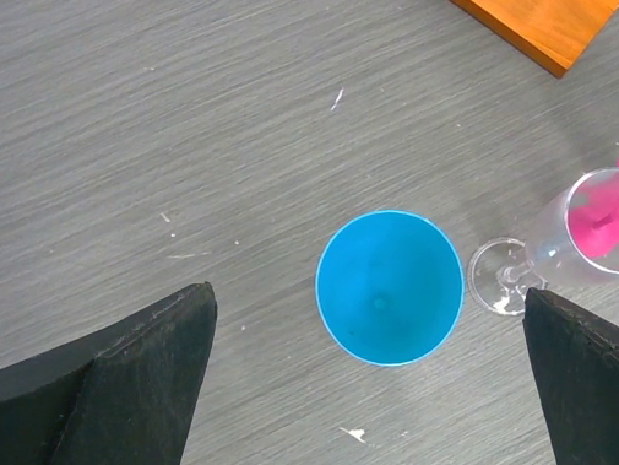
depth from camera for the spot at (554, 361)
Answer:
In this image, the depth of the spot at (554, 361) is roughly 4.6 inches.
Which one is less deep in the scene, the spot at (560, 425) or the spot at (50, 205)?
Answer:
Between the spot at (560, 425) and the spot at (50, 205), the lens is nearest to the spot at (560, 425).
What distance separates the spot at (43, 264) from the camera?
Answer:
Relative to the camera, the spot at (43, 264) sits at a depth of 19.1 inches.
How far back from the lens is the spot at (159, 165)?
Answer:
In this image, the depth of the spot at (159, 165) is roughly 19.5 inches.
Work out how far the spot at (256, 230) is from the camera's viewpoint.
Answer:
The distance from the camera to the spot at (256, 230) comes out to 18.6 inches.
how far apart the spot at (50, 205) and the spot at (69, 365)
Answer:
The spot at (50, 205) and the spot at (69, 365) are 17.5 inches apart.
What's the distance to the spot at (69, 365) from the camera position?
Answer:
The distance between the lens and the spot at (69, 365) is 3.7 inches.
